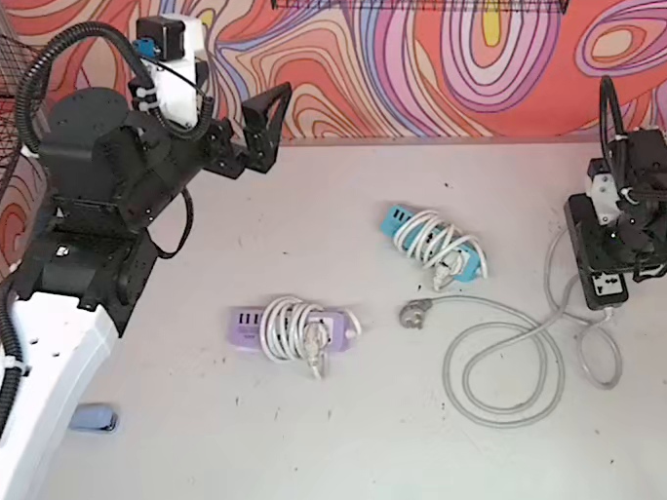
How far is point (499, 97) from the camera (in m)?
1.21
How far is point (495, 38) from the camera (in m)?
1.12
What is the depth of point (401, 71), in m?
1.16
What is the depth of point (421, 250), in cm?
101.8
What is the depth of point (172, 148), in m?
0.59
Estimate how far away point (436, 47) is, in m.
1.13
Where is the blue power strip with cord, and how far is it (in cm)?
(451, 257), 99.6 cm
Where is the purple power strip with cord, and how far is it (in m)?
(292, 329), 0.919 m
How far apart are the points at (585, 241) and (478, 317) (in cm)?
20.8
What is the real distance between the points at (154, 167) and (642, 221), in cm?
47.5
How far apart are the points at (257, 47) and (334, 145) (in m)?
0.22
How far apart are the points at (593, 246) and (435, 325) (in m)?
0.25
